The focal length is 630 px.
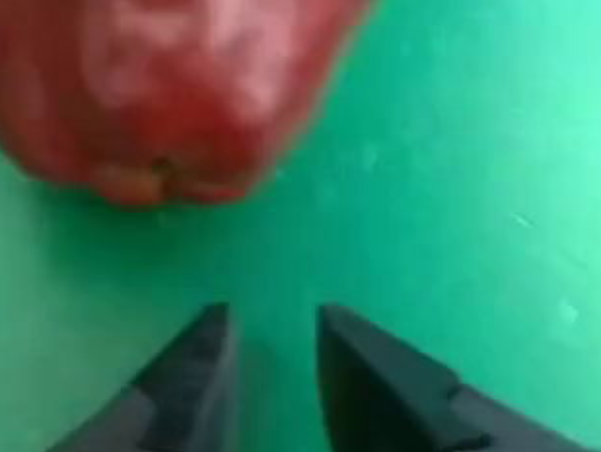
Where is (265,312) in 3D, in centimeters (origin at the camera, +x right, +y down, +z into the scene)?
(-0.7, 1.7, 12.2)

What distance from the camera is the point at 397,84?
0.157 m

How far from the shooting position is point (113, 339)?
113 millimetres

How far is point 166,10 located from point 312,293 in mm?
64

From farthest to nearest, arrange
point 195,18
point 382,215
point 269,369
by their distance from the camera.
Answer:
point 382,215 → point 269,369 → point 195,18

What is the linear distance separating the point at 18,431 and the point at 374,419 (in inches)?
2.45

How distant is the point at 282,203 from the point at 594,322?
0.068m

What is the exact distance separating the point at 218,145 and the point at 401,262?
0.057 metres

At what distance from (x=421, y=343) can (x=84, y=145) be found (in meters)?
0.074

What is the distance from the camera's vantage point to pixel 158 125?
87 mm

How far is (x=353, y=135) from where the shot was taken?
147 mm

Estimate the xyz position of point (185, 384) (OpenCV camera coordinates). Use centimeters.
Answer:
(-1.3, 1.8, 7.2)

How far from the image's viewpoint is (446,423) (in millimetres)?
66

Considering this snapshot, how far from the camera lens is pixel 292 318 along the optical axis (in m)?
0.123

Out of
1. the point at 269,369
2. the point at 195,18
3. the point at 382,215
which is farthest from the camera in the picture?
the point at 382,215

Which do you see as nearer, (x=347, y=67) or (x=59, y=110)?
(x=59, y=110)

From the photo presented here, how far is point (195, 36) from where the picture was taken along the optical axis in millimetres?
85

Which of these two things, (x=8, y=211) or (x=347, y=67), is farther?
(x=347, y=67)

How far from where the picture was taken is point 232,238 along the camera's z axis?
0.420 ft

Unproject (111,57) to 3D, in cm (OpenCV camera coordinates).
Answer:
(-2.6, -2.3, 8.3)

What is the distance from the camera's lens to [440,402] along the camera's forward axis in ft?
0.234

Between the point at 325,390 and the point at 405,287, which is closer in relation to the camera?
the point at 325,390

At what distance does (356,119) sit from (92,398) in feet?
0.278
